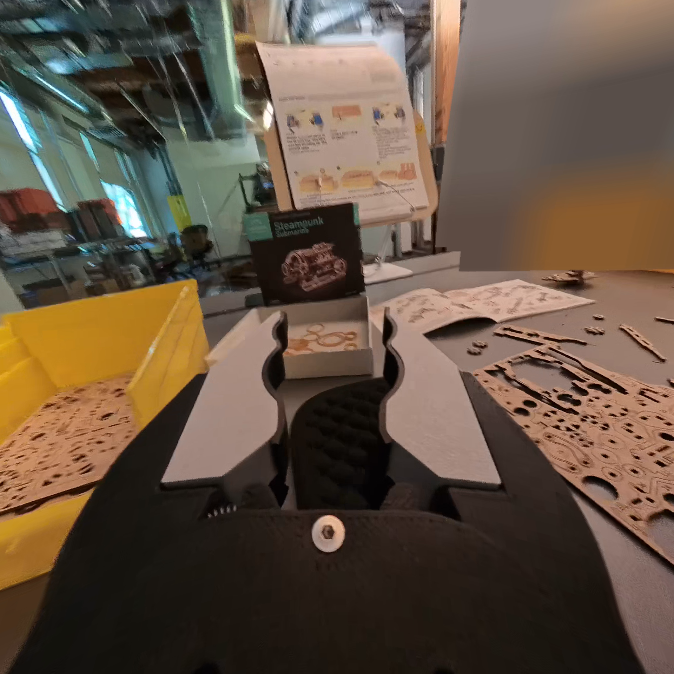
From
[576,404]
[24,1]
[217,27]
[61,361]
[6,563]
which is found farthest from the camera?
[217,27]

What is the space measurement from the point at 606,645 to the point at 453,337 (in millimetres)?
337

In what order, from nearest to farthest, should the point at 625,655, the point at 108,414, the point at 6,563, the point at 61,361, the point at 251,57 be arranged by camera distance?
the point at 625,655 → the point at 6,563 → the point at 108,414 → the point at 61,361 → the point at 251,57

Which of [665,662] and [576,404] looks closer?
[665,662]

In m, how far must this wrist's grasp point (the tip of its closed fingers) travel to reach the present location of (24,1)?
4.221

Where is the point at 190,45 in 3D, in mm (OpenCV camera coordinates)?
(-1720, -3426, 3328)

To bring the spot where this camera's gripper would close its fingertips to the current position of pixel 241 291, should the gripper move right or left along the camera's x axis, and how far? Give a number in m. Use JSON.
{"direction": "left", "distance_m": 0.240}

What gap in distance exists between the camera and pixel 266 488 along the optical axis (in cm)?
6.0

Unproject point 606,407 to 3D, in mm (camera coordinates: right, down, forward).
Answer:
(210, 55, 220)

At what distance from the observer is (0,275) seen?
2393mm

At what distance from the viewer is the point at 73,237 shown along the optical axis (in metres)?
3.213

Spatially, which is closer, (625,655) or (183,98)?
(625,655)

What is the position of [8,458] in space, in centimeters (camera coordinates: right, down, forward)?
(-27.5, 10.2, 23.7)

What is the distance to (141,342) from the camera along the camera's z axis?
372 mm

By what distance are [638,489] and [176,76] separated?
6.042m

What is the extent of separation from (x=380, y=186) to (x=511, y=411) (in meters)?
0.517

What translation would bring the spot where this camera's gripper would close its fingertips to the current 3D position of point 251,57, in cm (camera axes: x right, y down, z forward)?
(-119.7, -390.8, 380.9)

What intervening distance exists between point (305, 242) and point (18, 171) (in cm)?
520.5

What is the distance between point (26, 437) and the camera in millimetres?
262

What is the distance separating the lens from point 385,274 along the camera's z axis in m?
0.680

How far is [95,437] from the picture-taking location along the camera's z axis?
0.249m

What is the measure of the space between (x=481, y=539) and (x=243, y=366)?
78 millimetres

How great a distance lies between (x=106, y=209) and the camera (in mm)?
3939

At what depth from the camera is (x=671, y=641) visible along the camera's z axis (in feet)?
0.364

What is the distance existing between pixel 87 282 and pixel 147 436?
4.588m

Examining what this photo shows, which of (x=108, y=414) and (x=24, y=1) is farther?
(x=24, y=1)

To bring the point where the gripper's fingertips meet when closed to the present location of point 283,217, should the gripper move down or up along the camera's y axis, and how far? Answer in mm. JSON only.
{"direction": "up", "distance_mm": 187}
